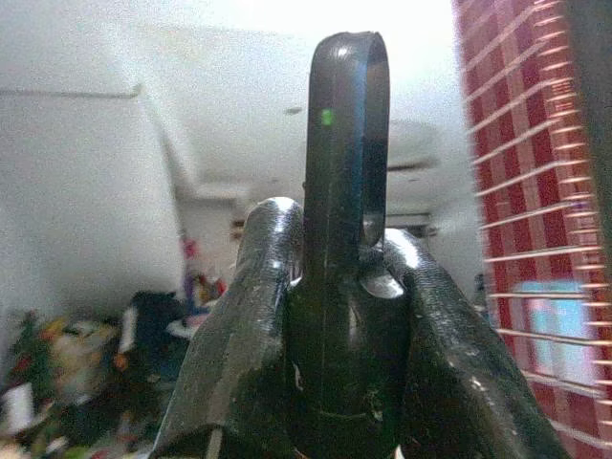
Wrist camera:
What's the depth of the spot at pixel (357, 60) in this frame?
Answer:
6 centimeters
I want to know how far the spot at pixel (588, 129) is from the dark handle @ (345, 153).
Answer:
50 centimeters
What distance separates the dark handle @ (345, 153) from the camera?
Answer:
6 centimeters
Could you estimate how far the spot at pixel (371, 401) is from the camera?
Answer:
6 centimeters
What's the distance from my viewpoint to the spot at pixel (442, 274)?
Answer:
7 centimeters
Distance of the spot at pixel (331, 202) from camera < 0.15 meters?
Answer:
Yes
